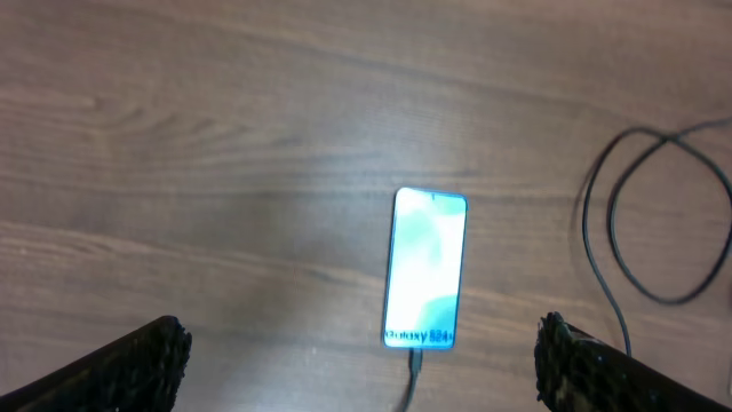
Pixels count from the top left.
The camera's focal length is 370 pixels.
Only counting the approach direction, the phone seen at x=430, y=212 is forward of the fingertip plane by 26.4 cm.
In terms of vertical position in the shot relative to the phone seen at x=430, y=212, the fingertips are further down.
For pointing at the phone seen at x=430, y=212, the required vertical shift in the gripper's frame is down.
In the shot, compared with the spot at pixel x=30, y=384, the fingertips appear higher.
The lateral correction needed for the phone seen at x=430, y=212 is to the right.
